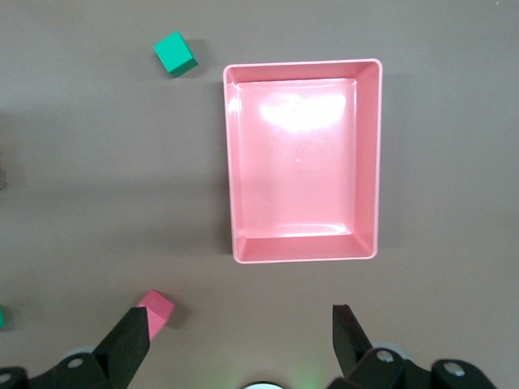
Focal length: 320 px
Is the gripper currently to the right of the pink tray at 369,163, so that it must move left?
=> no
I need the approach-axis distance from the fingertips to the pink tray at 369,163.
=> 38.1 centimetres
